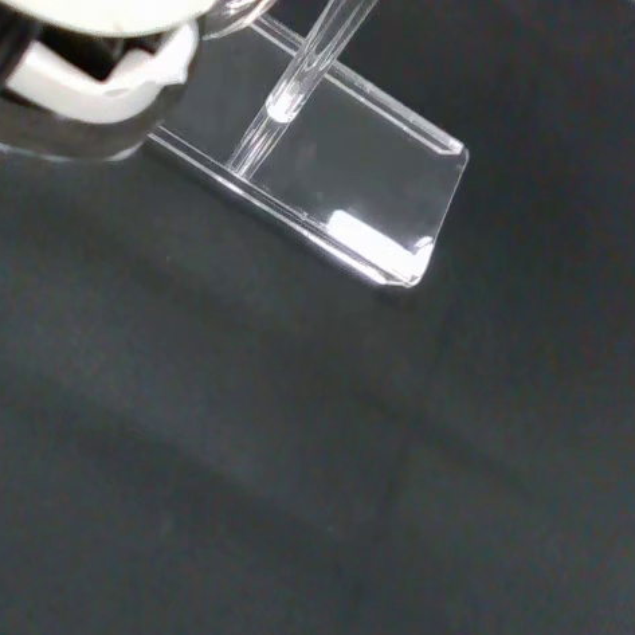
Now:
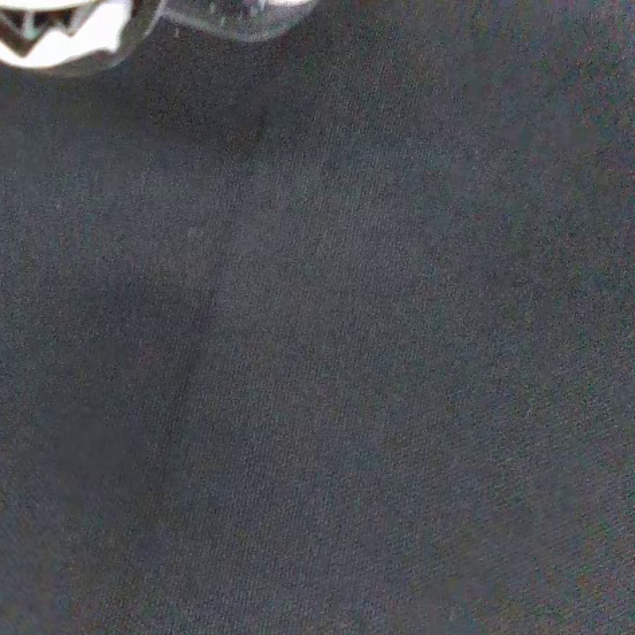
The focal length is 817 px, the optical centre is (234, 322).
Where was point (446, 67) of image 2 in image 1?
[455, 548]
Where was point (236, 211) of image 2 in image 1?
[353, 617]
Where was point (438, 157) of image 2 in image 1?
[447, 598]
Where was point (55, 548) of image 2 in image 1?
out of view
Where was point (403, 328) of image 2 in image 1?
out of view
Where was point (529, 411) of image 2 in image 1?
out of view
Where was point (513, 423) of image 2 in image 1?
out of view
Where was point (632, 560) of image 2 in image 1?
out of view
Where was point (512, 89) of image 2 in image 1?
[484, 564]
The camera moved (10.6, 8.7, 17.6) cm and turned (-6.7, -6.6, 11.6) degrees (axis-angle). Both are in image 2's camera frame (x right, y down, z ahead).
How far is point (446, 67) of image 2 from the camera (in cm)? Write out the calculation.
Match in image 1: (455, 548)
Lens distortion: small
Corrected for the turn = (455, 548) rotated by (6.7, 6.6, -11.6) degrees = (586, 397)
Shift in y = 397 - 67 = 330 px
Pixels from centre = 397 - 322 = 75 px
Depth = (focal length · move down - pixels from centre · move ahead) / shift = (817 · 8.7 - 75 · 17.6) / 330 = (7107.9 - 1320) / 330 = 5787.9 / 330 = 17.5 cm
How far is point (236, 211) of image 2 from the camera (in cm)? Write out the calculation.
Match in image 1: (353, 617)
Lens distortion: small
Corrected for the turn = (353, 617) rotated by (6.7, 6.6, -11.6) degrees = (493, 481)
Shift in y = 481 - 211 = 270 px
Pixels from centre = 481 - 322 = 159 px
Depth = (focal length · move down - pixels from centre · move ahead) / shift = (817 · 8.7 - 159 · 17.6) / 270 = (7107.9 - 2798.4) / 270 = 4309.5 / 270 = 16.0 cm
